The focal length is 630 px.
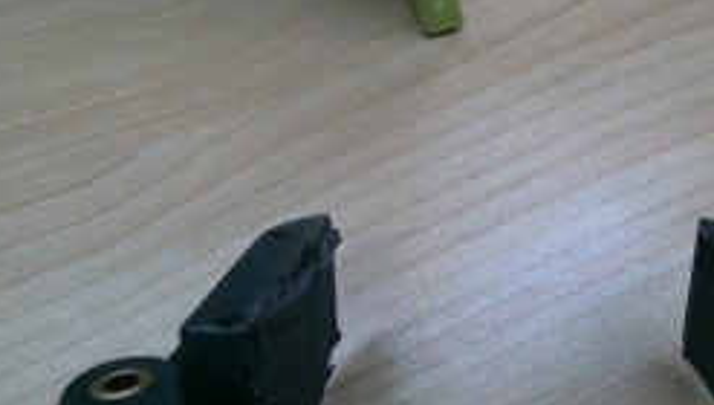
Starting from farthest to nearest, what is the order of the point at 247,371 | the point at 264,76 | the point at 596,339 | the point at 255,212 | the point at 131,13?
the point at 131,13, the point at 264,76, the point at 255,212, the point at 596,339, the point at 247,371

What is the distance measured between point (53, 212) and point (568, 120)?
113mm

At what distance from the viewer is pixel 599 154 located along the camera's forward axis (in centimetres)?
13.0

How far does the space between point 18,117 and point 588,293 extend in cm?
13.8

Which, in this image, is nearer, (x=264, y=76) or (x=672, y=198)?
(x=672, y=198)

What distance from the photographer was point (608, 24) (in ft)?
0.50

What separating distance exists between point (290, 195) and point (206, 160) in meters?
0.02

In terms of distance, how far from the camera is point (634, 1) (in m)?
0.15

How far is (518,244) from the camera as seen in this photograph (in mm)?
121

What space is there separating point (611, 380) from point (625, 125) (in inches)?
2.33

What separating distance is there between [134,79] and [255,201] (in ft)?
0.17

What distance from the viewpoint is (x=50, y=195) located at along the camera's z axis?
5.80 inches

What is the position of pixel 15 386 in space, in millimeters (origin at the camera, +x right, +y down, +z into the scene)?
(-61, 34, 122)

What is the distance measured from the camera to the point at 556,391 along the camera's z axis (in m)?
0.10

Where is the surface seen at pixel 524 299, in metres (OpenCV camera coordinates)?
(0.032, 0.018, 0.114)

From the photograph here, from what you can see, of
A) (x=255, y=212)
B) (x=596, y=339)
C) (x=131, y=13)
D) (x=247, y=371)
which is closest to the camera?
(x=247, y=371)

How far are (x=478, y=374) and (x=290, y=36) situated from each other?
0.10 m

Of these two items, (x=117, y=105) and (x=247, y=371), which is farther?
(x=117, y=105)

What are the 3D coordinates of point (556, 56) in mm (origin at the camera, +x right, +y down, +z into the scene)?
(48, -35, 148)

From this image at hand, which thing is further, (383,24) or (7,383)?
(383,24)

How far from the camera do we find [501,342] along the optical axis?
0.11 meters

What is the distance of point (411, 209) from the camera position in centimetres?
13.0

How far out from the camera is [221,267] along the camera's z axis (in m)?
0.13
